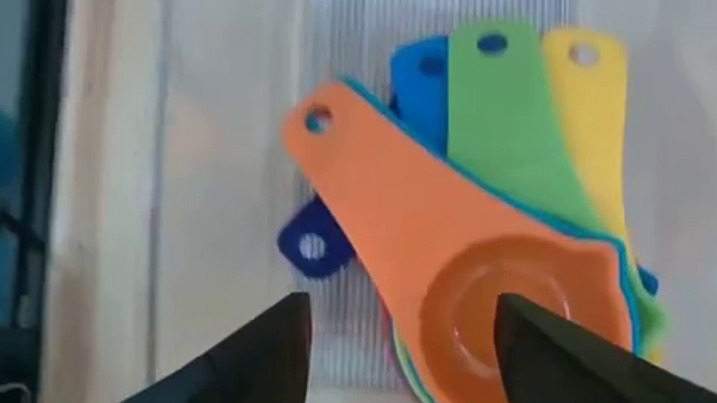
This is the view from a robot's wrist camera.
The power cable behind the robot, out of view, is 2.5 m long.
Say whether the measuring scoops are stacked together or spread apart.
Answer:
The measuring scoops are stacked together in a fanned-out pile.
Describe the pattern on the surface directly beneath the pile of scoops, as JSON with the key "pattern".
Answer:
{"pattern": "ribbed parallel lines"}
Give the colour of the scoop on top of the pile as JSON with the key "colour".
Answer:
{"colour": "orange"}
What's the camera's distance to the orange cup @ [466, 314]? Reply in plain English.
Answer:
14.6 cm or so.
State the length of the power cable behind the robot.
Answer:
2.5 m
